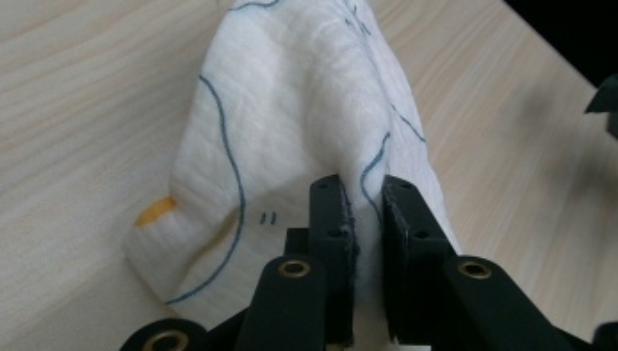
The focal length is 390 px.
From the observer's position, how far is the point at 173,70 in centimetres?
17.6

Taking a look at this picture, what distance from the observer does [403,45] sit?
0.246m

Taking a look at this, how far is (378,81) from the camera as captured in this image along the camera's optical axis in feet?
0.330

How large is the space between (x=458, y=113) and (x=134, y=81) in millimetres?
181

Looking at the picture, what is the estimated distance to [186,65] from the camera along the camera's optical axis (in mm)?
180

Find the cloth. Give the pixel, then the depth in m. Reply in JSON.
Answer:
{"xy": [287, 104], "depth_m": 0.106}

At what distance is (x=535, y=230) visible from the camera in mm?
215

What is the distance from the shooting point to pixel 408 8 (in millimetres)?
267

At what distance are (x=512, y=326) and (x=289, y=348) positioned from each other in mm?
32

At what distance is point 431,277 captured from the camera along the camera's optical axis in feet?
0.245

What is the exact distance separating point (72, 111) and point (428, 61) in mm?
201

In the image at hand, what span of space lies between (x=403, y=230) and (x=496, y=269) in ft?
0.060

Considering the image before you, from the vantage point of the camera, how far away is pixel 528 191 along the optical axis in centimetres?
22.8

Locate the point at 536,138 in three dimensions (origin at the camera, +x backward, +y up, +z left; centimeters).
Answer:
(-25.6, 2.6, -15.6)

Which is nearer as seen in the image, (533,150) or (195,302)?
(195,302)

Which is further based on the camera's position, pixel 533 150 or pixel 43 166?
pixel 533 150

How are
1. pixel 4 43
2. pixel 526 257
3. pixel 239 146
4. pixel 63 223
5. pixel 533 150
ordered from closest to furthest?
pixel 239 146
pixel 63 223
pixel 4 43
pixel 526 257
pixel 533 150

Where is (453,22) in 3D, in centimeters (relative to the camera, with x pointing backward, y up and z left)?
(-28.0, 11.3, -10.6)
